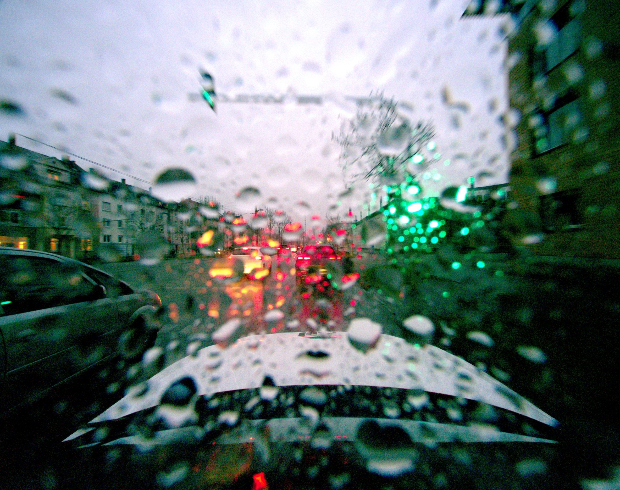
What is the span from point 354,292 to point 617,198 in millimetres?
8871

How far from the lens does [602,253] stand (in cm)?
783

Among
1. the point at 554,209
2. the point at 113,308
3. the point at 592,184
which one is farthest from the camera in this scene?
the point at 554,209

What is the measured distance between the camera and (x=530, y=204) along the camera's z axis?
1039 cm

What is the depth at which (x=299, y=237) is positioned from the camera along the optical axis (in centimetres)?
836

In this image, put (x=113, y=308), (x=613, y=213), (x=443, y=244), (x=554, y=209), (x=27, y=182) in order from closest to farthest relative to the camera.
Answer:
(x=113, y=308) < (x=613, y=213) < (x=554, y=209) < (x=443, y=244) < (x=27, y=182)

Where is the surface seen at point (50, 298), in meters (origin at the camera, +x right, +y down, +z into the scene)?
(-2.36, 0.49, 2.08)

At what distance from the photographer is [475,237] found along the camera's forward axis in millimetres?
29038

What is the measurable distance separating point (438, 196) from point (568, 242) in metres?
22.8

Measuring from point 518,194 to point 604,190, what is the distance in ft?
11.2

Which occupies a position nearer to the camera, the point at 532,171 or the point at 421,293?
the point at 421,293

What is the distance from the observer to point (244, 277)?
1030 cm

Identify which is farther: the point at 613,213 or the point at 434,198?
the point at 434,198

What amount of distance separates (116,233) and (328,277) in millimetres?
55389

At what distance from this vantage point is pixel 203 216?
136 ft

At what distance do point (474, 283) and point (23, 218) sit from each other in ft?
169

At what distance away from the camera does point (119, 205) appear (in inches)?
1865

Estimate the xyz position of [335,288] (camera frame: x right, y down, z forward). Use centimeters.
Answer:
(74, 156, 823)

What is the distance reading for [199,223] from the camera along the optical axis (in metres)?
79.4

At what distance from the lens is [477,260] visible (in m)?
13.9

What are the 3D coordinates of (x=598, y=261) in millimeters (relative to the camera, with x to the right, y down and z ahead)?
(9740, 596, 7941)

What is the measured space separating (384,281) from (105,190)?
56981 mm

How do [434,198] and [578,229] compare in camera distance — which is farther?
[434,198]
